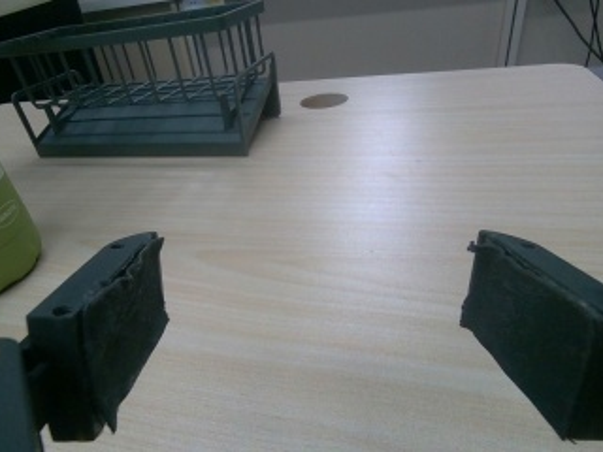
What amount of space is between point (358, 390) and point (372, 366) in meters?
0.012

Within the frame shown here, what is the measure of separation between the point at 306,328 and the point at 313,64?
156.4 centimetres

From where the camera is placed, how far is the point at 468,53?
57.33 inches

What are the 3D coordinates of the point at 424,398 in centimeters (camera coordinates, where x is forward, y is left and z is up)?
(14.3, -4.2, -5.9)

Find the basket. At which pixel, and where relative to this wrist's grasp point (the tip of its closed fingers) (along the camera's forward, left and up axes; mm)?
(153, 104), offset (270, 144, 122)

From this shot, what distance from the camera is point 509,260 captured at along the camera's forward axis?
82 millimetres

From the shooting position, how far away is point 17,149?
41.7cm

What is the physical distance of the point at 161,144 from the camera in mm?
346

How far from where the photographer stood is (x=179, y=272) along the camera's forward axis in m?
0.214

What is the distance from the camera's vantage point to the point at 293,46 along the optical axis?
1563mm

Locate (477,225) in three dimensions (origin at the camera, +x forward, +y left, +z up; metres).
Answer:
(0.224, -0.094, 0.001)

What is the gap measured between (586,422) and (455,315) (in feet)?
0.346

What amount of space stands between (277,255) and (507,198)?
0.137m

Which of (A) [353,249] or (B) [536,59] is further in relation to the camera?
(B) [536,59]

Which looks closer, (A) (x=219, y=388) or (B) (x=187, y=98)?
(A) (x=219, y=388)

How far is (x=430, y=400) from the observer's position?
143 mm

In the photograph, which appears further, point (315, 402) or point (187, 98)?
point (187, 98)

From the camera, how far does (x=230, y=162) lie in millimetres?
325
